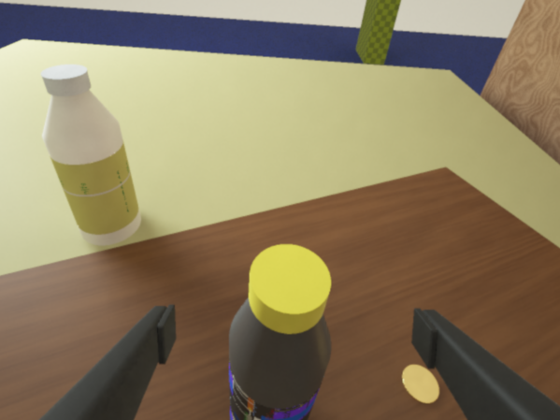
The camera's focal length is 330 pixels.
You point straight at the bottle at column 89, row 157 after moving 15.0 cm left and 5.2 cm up.
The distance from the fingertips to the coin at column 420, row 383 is 16.2 cm.
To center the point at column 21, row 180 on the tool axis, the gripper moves 29.7 cm left and 1.2 cm up.
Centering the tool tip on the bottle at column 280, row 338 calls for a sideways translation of 0.6 cm left.
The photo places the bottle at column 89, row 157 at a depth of 25.6 cm.
